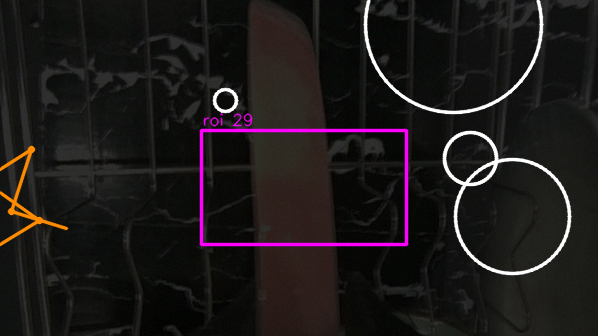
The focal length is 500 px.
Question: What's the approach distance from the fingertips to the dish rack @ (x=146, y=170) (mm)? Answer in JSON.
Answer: {"estimate_mm": 123}

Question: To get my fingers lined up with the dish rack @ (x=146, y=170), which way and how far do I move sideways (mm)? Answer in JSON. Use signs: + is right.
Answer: {"right_mm": -95}

